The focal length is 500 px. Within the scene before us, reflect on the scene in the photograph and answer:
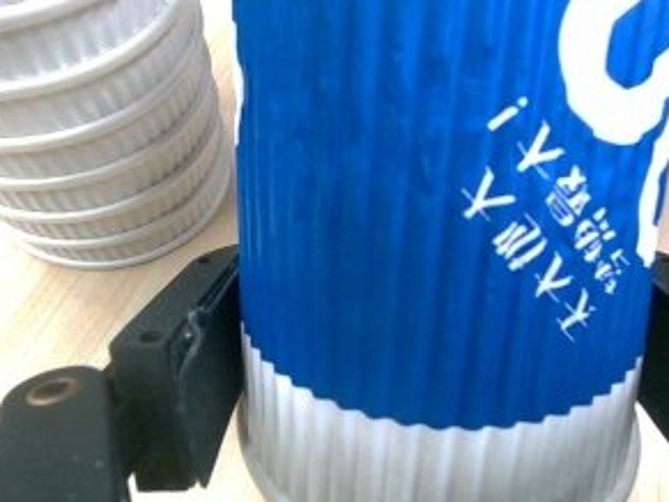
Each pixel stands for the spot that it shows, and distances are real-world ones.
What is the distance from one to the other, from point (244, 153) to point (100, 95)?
6.3 centimetres

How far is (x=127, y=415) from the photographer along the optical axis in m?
0.068

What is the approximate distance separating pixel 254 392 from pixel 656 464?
0.454ft

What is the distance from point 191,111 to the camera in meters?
0.142

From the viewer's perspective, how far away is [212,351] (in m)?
0.077

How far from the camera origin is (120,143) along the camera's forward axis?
0.413 feet

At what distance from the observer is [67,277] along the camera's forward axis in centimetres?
16.7

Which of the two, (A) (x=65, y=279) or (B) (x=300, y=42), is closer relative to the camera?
(B) (x=300, y=42)

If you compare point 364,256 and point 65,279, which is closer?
point 364,256

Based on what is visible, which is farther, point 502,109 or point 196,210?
point 196,210

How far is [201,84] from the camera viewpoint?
5.68 inches

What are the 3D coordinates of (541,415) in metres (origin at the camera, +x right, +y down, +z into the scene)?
(0.026, 0.020, 0.060)

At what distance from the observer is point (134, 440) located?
6.9 centimetres

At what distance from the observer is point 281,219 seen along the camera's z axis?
0.204 ft

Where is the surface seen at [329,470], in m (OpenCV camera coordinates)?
(0.000, 0.030, 0.068)

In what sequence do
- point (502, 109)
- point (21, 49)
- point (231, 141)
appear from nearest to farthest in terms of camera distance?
point (502, 109) → point (21, 49) → point (231, 141)

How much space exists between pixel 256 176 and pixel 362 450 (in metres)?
0.038

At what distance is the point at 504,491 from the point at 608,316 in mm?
26

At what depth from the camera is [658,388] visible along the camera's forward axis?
7.4 centimetres

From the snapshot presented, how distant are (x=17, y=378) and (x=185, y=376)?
0.366ft

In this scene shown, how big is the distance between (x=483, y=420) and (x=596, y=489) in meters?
0.025

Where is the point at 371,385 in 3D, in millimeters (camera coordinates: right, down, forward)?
(5, 16, 61)

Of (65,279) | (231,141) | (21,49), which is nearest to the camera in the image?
(21,49)
